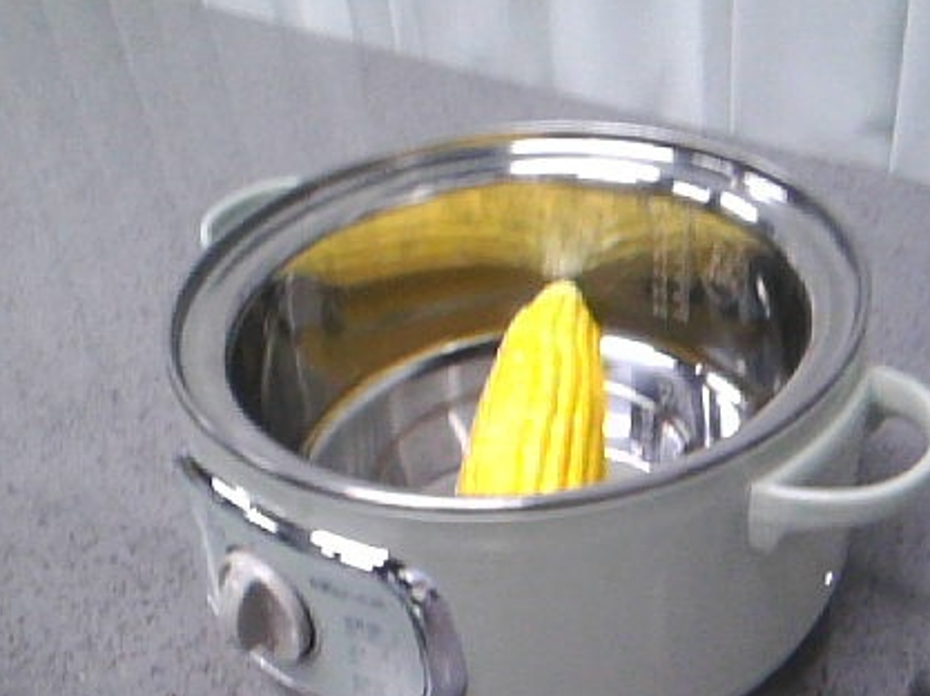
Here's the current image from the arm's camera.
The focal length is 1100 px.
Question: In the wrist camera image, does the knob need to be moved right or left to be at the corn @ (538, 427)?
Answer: Right.

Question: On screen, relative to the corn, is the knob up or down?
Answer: Down.

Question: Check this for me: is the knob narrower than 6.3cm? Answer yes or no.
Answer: Yes.

